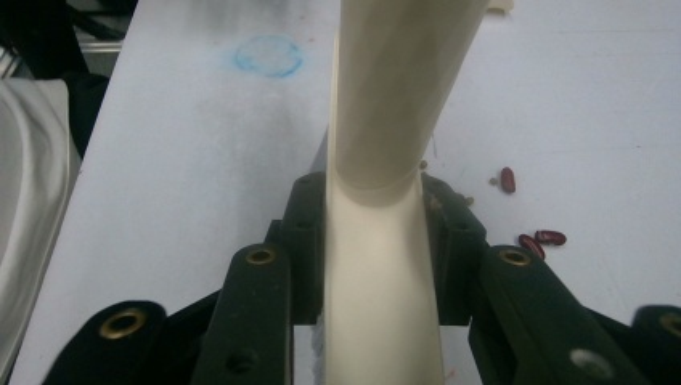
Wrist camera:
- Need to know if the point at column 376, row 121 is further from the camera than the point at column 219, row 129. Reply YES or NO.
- NO
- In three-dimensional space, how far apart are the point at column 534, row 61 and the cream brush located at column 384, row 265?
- About 25.7 centimeters
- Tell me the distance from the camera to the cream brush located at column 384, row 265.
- About 8.4 centimeters
